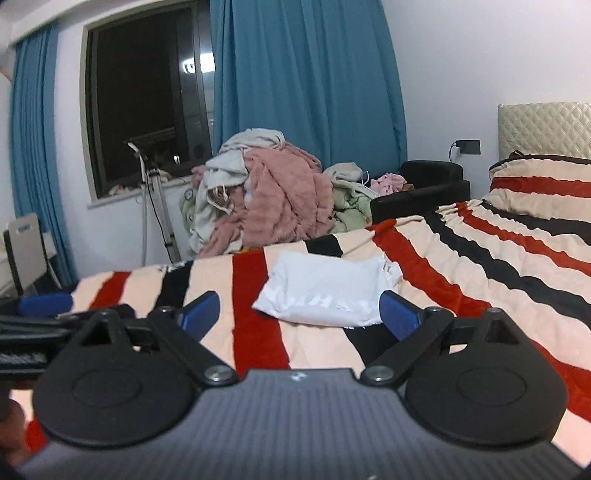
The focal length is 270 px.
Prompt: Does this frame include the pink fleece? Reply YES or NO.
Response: YES

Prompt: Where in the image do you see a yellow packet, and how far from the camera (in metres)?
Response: Not in view

